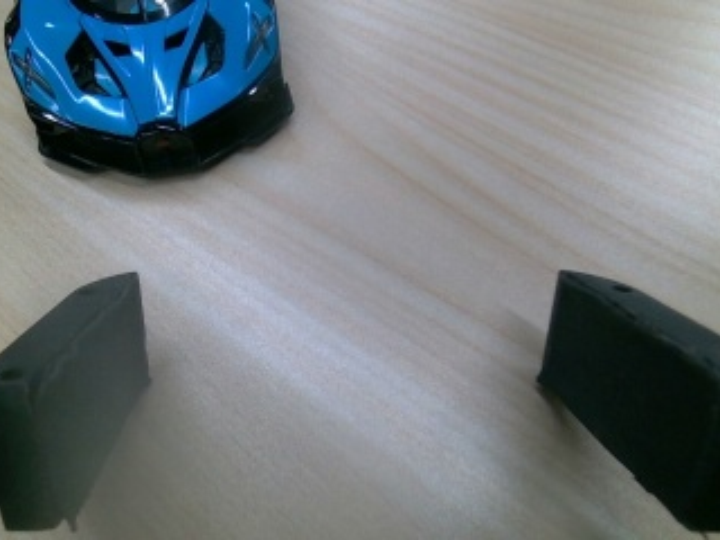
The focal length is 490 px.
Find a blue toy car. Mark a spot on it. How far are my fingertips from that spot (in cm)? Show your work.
Where the fingertips would meet: pixel (339, 298), depth ≈ 11.2 cm
Blue toy car: pixel (151, 75), depth ≈ 11.7 cm
Forward = object depth − fingertip depth = 11.7 − 11.2 = 0.5 cm
Right of the fingertips ≈ -4.4 cm
Down from the fingertips ≈ -5.3 cm
Total distance = √(forward² + right² + down²) = √(0.5² + (-4.4)² + (-5.3)²) = 6.9 cm
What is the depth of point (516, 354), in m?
0.10
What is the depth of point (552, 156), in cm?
12.8
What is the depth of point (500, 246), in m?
0.12
